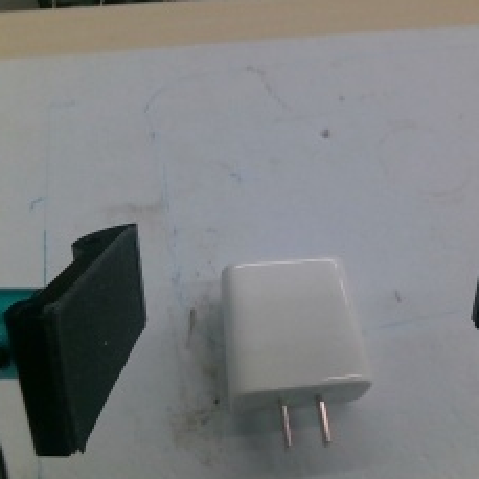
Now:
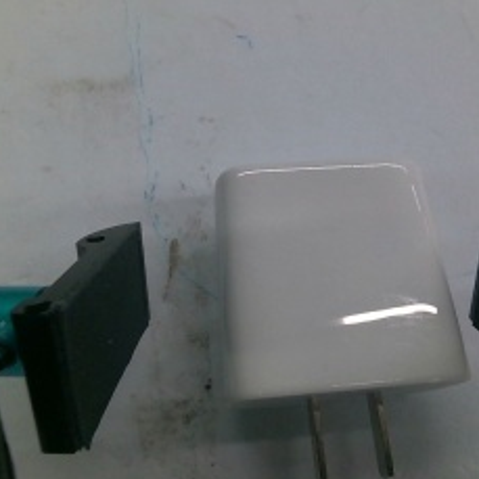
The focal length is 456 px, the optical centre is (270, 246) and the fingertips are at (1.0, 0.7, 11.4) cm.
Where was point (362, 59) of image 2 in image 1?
[315, 188]
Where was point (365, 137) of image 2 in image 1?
[316, 240]
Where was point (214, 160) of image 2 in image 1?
[217, 257]
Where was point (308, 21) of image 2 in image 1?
[279, 164]
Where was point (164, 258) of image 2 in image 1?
[186, 321]
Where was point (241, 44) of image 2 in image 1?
[233, 180]
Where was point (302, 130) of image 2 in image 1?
[275, 236]
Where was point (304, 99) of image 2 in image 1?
[276, 216]
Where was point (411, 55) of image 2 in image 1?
[346, 185]
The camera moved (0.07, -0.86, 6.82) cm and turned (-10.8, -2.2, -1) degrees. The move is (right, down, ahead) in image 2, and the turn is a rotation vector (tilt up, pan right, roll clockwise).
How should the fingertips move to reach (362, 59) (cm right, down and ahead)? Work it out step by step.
Match in image 1: (315, 188)
Lens distortion: small
With the camera's turn undone = (315, 188) rotated by (10.8, 2.2, 1) degrees = (337, 98)
Disparity in y = 98 - 59 = 39 px
Pixels from centre = 98 - 246 = -148 px
Depth = (focal length * move down - pixels from centre * move ahead) / disparity = (456 * (-0.86) - (-148) * 6.82) / 39 = (-392.16 - (-1009.36)) / 39 = 617.2 / 39 = 15.8 cm
Right of the camera = (x - centre x) * depth / focal length = (362 - 270) * 15.8 / 456 = 3.2 cm
Down from the camera = (y - centre y) * depth / focal length = (59 - 246) * 15.8 / 456 = -6.5 cm
From the fingertips = (right, down, depth) - fingertips = (3.2, -6.5, 15.8) - (1.0, 0.7, 11.4) = (2.2, -7.2, 4.4) cm
Between the fingers? no
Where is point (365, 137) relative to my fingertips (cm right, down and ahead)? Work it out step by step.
Match in image 1: (316, 240)
Lens distortion: small
With the camera's turn undone = (316, 240) rotated by (10.8, 2.2, 1) degrees = (336, 154)
Disparity in x = 336 - 365 = -29 px
Pixels from centre = 336 - 270 = 66 px
Depth = (focal length * move right - pixels from centre * move ahead) / disparity = (456 * 0.07 - 66 * 6.82) / (-29) = (31.92 - 450.12) / (-29) = -418.2 / (-29) = 14.4 cm
Right of the camera = (x - centre x) * depth / focal length = (365 - 270) * 14.4 / 456 = 3.0 cm
Down from the camera = (y - centre y) * depth / focal length = (137 - 246) * 14.4 / 456 = -3.4 cm
From the fingertips = (right, down, depth) - fingertips = (3.0, -3.4, 14.4) - (1.0, 0.7, 11.4) = (2.0, -4.1, 3.0) cm
Between the fingers? no
